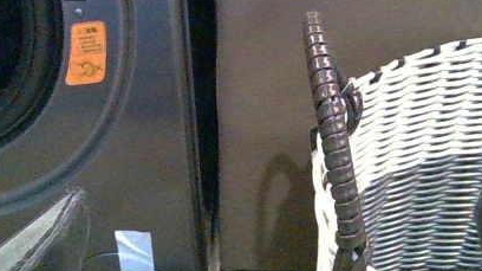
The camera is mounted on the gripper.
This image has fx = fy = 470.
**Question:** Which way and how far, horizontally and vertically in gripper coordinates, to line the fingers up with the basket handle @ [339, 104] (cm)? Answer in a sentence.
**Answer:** Shift 3.8cm to the right and 3.8cm down.

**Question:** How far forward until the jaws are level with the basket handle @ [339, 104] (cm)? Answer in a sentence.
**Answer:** The basket handle @ [339, 104] is 10.0cm ahead.

